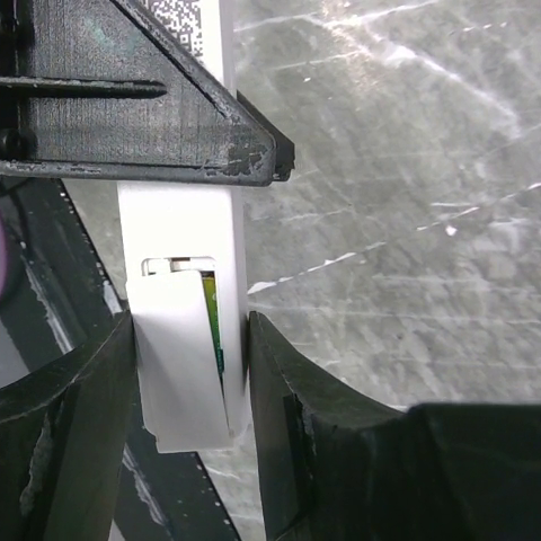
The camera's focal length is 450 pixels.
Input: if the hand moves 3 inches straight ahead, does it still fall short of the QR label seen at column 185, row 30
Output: no
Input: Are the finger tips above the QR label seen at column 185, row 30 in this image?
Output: no
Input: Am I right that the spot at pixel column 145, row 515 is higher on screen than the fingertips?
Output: no
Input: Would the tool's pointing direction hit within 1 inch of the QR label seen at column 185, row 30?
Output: no
